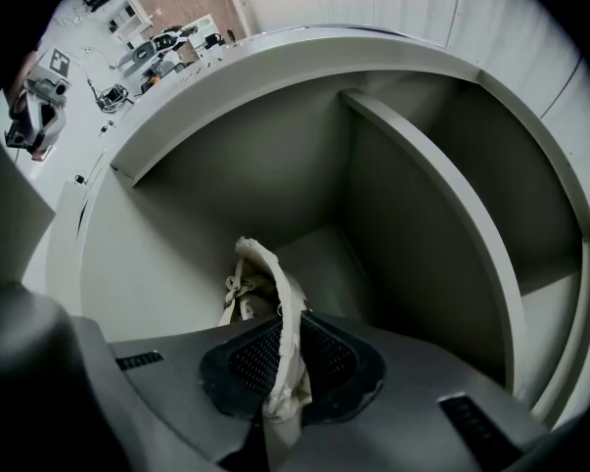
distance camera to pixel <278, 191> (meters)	0.187
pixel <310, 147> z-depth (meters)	0.144
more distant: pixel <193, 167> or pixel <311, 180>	pixel <311, 180>
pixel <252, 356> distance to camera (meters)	0.065
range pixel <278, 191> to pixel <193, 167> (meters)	0.105
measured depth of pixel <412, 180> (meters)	0.094
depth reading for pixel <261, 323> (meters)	0.083
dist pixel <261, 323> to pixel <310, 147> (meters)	0.165
